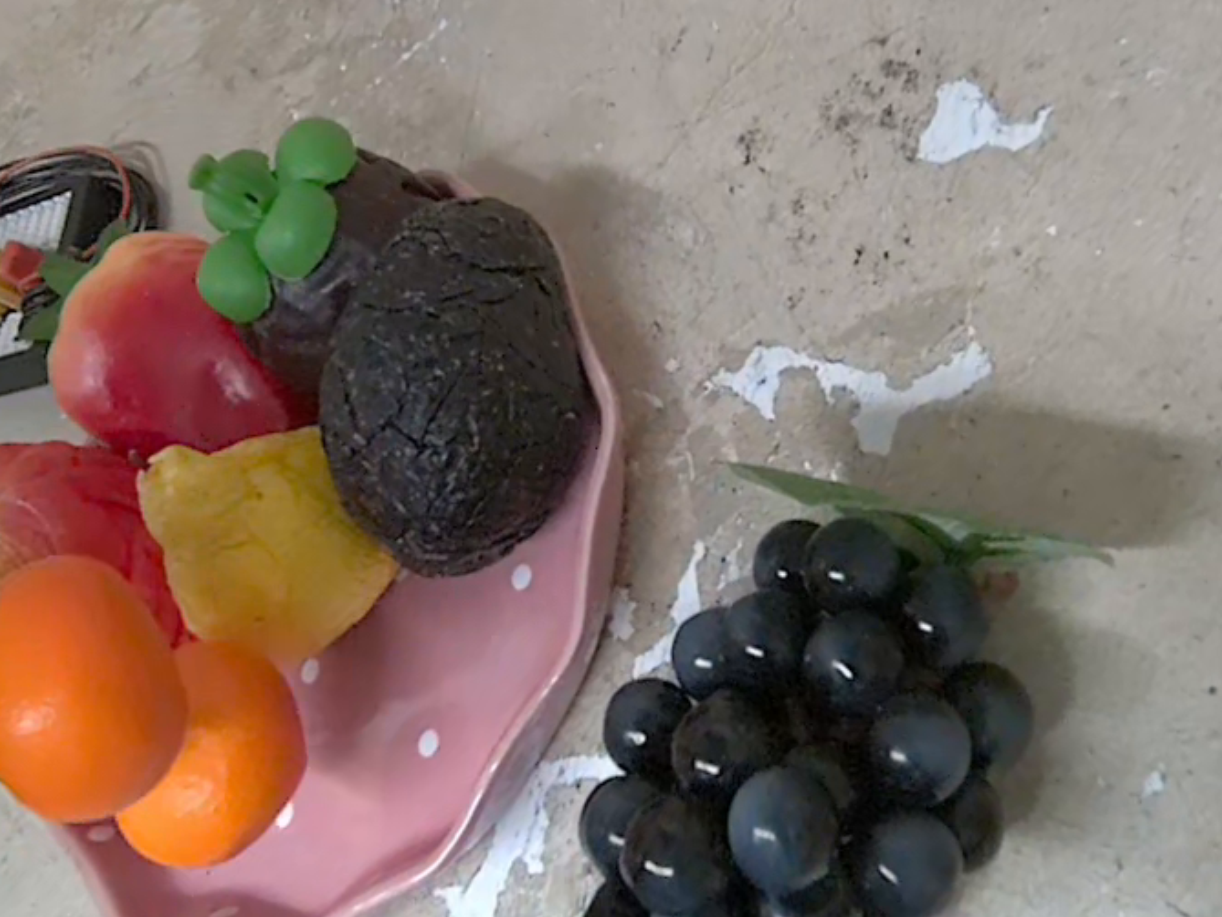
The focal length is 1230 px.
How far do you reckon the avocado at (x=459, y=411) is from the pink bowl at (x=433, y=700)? 7.8 centimeters
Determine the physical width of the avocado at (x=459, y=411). 5.8 centimeters
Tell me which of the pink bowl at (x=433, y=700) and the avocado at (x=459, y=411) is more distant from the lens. the pink bowl
